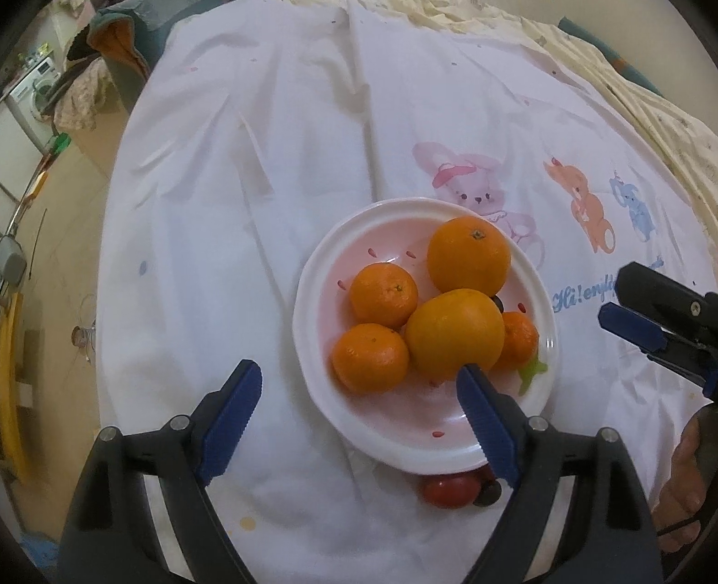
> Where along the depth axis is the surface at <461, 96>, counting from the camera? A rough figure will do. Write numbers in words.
Thirty centimetres.
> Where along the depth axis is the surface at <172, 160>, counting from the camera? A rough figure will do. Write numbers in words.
Nineteen centimetres.
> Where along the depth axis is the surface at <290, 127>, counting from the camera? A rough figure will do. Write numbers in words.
Twenty-four centimetres.
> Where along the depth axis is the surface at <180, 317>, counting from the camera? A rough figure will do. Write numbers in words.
Fifteen centimetres.
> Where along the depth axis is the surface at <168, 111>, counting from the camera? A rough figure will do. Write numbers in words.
Twenty centimetres.
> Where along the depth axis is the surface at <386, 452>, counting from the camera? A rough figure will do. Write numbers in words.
Fourteen centimetres.
